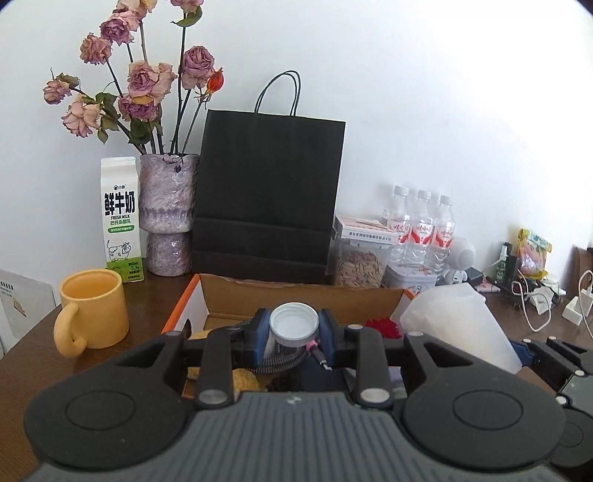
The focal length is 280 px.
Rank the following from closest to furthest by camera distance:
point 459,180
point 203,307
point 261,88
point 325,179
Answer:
1. point 203,307
2. point 325,179
3. point 261,88
4. point 459,180

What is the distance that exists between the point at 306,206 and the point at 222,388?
0.436 metres

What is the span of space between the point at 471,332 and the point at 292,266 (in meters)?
0.391

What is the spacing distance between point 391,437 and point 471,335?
0.421 feet

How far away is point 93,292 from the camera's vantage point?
0.320m

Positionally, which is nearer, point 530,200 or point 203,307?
point 203,307

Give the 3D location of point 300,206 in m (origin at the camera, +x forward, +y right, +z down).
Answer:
(0.483, 0.010, -0.072)

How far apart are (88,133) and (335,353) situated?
0.499 metres

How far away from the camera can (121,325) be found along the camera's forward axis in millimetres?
306

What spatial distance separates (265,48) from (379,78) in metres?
0.263

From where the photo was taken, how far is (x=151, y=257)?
0.506 meters

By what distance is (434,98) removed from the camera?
53.4cm

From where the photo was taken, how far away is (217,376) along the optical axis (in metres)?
0.067

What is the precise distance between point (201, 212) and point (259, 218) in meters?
0.109

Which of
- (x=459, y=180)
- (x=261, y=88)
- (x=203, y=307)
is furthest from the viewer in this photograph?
(x=459, y=180)

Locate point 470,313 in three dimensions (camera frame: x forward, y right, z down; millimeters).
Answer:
(152, 115, 43)

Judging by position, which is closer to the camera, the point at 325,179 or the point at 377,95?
the point at 325,179

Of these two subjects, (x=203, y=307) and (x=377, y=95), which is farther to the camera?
(x=377, y=95)

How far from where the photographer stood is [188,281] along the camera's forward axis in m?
0.507

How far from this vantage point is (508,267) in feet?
2.014

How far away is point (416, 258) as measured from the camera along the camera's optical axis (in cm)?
58.9

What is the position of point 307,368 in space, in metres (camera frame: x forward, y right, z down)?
(0.251, 0.012, 0.117)

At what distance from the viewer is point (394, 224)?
1.857ft
